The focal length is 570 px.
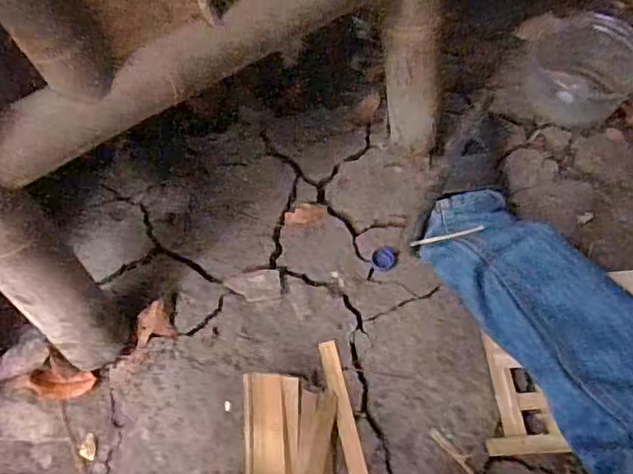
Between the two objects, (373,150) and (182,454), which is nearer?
(182,454)

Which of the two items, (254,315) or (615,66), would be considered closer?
(254,315)

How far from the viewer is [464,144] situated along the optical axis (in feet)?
2.614

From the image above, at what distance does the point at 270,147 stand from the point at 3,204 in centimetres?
48.3

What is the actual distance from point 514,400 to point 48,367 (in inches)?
23.53

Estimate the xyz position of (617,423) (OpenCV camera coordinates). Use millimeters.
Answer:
(281, 174, 537)

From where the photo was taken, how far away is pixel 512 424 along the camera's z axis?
680mm

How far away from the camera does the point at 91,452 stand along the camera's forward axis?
2.359 feet

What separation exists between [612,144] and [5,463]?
979 mm

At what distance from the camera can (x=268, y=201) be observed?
34.78 inches

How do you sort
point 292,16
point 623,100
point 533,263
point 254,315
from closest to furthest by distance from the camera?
point 292,16, point 533,263, point 254,315, point 623,100

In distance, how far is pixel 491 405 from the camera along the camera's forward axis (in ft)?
2.307

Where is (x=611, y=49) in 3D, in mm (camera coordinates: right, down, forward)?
(479, -305, 932)

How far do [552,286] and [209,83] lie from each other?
0.449m

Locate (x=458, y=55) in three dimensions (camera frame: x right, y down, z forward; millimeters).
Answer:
(244, -312, 989)

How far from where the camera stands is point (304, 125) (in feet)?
3.240

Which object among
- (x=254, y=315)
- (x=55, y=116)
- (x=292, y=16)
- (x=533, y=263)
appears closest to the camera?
(x=55, y=116)

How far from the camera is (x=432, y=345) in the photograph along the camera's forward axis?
0.764 metres

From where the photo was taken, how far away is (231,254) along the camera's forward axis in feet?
2.774

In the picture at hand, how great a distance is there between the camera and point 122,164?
950mm

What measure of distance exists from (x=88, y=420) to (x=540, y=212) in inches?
27.54

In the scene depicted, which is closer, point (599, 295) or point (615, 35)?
point (599, 295)

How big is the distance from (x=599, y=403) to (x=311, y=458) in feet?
1.017
